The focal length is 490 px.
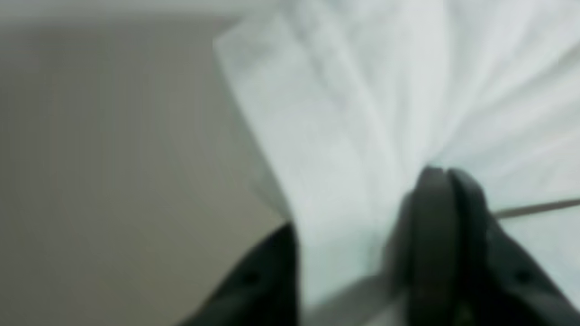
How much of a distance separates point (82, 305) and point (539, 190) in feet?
0.507

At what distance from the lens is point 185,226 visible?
0.172 metres

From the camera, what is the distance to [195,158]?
17.1 cm

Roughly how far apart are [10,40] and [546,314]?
173 mm

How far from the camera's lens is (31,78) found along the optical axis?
6.89 inches

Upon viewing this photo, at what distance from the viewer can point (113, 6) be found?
6.78 inches

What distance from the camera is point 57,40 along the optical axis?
0.174m

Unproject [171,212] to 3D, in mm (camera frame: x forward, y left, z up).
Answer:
(172, 38, -17)

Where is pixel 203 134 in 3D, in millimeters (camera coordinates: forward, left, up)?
(171, 26, 8)

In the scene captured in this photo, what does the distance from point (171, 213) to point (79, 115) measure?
0.133 feet

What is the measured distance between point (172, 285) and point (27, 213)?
0.050 m

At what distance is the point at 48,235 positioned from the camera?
177 millimetres

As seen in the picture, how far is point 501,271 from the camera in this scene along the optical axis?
82mm

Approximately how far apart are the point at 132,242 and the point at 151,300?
2.0cm

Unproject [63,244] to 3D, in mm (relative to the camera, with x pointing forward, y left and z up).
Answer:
(176, 72, -28)

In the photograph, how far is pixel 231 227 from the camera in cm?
17.0

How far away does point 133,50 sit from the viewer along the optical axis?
0.565 ft

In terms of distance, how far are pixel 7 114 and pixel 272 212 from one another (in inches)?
3.37
